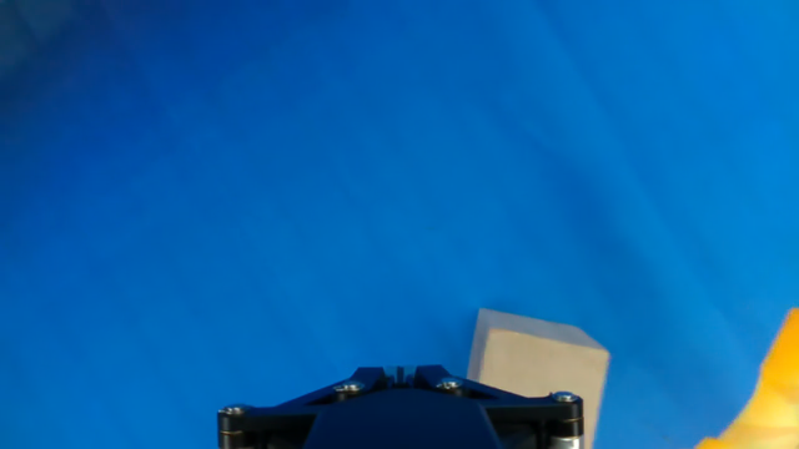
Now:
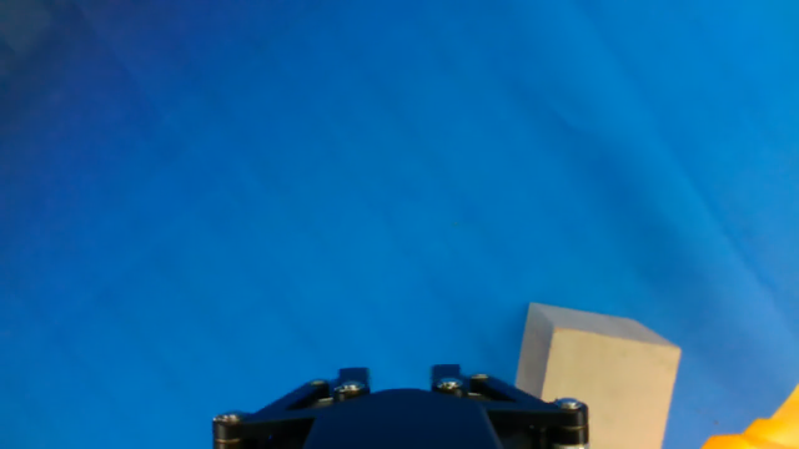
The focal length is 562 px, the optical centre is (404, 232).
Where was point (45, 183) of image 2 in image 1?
out of view
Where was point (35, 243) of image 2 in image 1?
out of view
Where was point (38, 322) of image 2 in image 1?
out of view
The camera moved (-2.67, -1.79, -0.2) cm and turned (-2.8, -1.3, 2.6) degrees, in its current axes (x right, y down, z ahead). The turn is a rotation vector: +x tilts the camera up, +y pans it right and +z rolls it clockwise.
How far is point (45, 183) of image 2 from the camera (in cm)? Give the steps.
Match in image 1: out of view, so can't triangulate
Depth by eye ≈ 35.5 cm
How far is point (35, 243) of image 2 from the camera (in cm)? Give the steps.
Match in image 1: out of view, so can't triangulate
Depth by eye ≈ 36.0 cm
